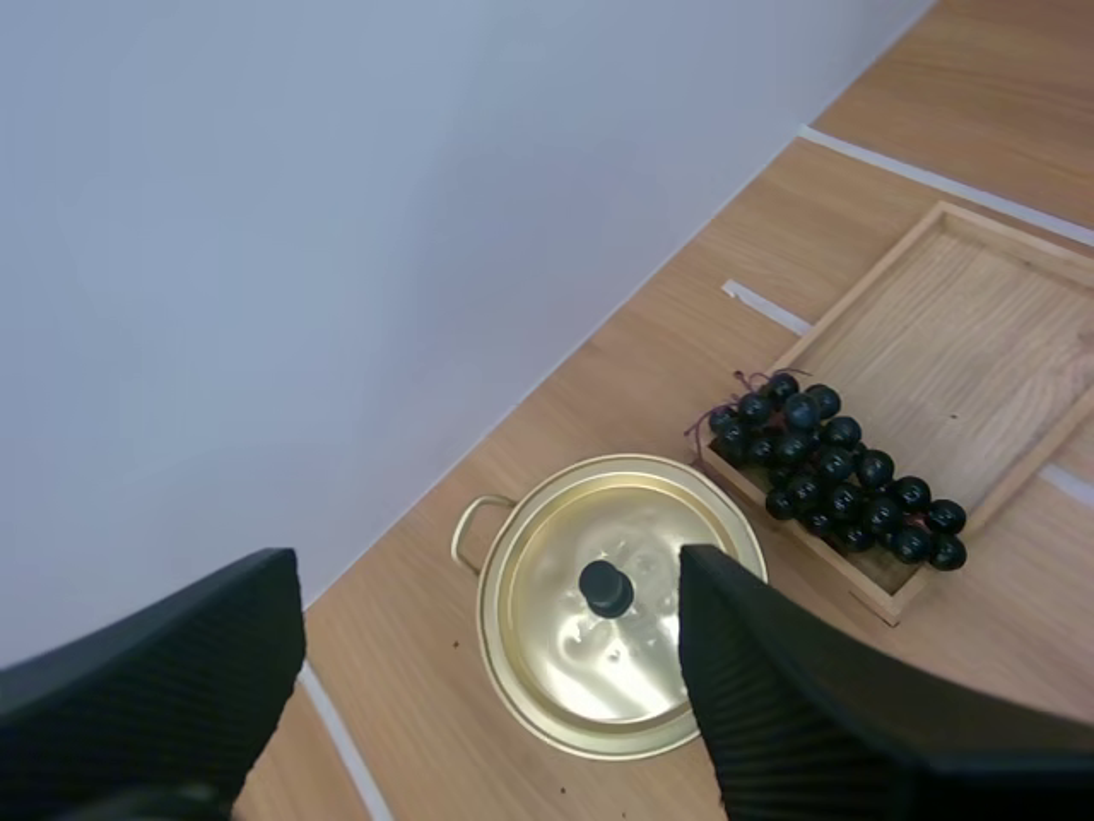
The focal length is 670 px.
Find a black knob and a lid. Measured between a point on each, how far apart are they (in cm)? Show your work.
Black knob: at (605, 585), depth ~ 35.4 cm
Lid: at (578, 625), depth ~ 37.4 cm
Offset in the image plane ~ 3.1 cm
Depth offset = 37.4 - 35.4 = 2.0 cm
Straight-line distance = sqrt(offset in the image plane**2 + depth offset**2) = sqrt(3.1**2 + 2.0**2) = 3.7 cm
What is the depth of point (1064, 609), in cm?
36.0
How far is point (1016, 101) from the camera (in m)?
0.53
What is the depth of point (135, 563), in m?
0.40
